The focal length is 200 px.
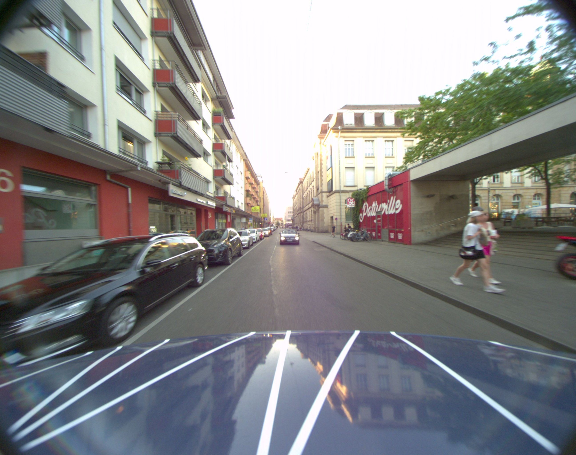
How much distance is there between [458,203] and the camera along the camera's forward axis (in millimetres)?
13151

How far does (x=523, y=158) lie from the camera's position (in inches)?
376

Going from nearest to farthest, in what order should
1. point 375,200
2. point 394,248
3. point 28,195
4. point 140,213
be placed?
point 28,195, point 140,213, point 394,248, point 375,200

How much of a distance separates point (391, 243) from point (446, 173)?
587 centimetres

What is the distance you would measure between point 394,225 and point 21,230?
59.2ft

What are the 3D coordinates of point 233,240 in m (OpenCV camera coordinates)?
(-2.77, 0.55, 10.14)

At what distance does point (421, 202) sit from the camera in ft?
42.9

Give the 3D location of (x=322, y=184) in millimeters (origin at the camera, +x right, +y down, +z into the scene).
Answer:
(6399, -8808, 39008)

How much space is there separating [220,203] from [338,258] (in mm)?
14081

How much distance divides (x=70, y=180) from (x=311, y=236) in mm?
27401

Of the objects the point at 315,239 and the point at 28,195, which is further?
the point at 315,239

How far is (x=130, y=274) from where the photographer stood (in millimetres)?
3419

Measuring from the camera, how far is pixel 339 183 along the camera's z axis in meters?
33.5

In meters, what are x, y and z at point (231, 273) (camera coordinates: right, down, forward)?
(-2.14, 1.65, 7.56)

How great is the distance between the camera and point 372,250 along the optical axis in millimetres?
12277

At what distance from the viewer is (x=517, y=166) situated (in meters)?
10.3

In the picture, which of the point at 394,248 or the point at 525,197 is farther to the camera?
the point at 525,197

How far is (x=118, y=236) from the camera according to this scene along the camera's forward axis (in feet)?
28.7

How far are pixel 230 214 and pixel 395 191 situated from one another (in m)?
20.8

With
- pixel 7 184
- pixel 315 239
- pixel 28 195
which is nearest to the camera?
pixel 7 184

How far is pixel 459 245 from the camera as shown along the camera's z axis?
458 cm

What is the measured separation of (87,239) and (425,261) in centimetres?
1305

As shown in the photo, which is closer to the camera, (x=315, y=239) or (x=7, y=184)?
(x=7, y=184)
